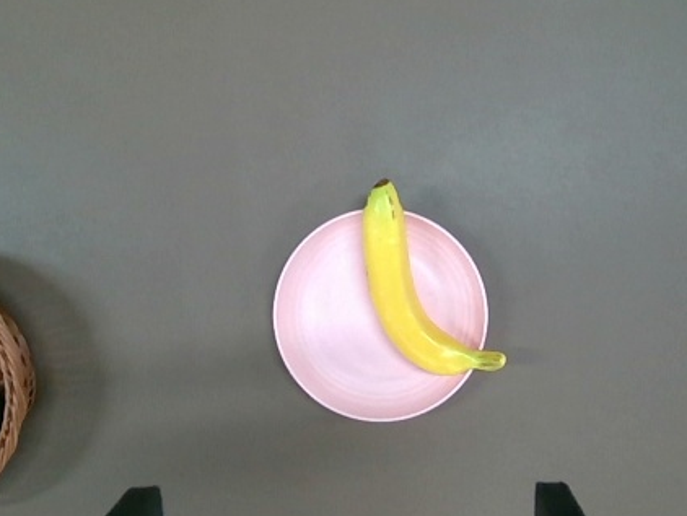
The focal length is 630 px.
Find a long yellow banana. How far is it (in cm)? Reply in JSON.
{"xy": [428, 345], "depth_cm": 57.7}
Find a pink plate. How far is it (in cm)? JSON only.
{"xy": [334, 345], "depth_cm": 60.2}
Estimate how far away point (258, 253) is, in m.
0.61
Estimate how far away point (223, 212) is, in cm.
60.6
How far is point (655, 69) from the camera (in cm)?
59.0
